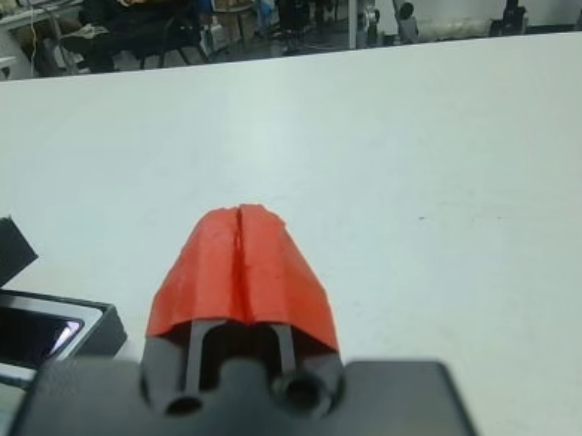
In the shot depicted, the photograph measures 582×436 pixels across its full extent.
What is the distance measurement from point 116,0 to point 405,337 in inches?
114.62

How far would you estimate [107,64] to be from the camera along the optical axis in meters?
2.621

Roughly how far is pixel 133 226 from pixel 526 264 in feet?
0.755

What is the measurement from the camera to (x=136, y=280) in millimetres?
239

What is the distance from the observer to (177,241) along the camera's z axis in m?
0.272

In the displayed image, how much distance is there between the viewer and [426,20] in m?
3.094

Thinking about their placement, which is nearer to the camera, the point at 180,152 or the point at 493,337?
the point at 493,337

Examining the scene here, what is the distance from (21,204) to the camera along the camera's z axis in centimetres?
35.2

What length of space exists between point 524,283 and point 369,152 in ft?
0.592

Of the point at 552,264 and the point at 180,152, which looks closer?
the point at 552,264

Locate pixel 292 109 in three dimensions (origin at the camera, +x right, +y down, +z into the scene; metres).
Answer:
(0.000, -0.115, 0.491)

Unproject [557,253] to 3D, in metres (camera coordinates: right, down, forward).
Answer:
(0.127, 0.018, 0.230)

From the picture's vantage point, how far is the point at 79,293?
0.231m

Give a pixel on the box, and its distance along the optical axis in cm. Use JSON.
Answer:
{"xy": [76, 317], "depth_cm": 18.4}

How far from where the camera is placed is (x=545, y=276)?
215mm

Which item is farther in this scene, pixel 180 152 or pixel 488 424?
pixel 180 152

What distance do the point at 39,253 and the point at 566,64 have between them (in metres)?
0.545

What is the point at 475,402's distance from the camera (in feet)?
0.512
